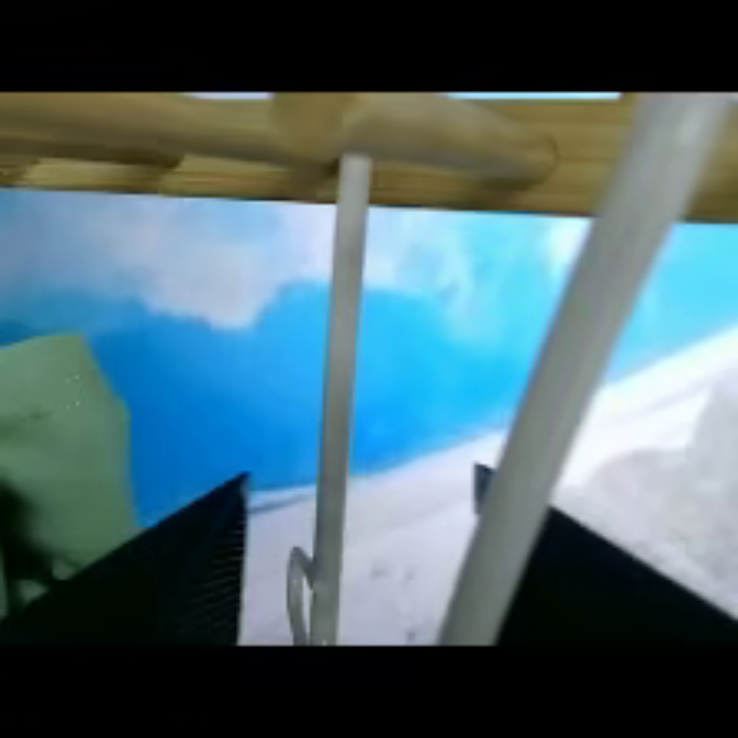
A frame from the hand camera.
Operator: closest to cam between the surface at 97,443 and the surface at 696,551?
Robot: the surface at 696,551
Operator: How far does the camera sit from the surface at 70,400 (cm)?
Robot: 19.2 centimetres
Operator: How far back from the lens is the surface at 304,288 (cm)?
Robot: 17.9 centimetres
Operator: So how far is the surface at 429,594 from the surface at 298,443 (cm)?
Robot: 4.7 centimetres
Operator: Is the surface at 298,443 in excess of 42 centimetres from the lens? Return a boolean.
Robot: false
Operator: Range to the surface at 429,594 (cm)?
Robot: 18.3 centimetres
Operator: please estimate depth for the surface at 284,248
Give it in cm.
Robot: 17.9 centimetres
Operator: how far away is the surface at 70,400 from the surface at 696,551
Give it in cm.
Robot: 14.4 centimetres
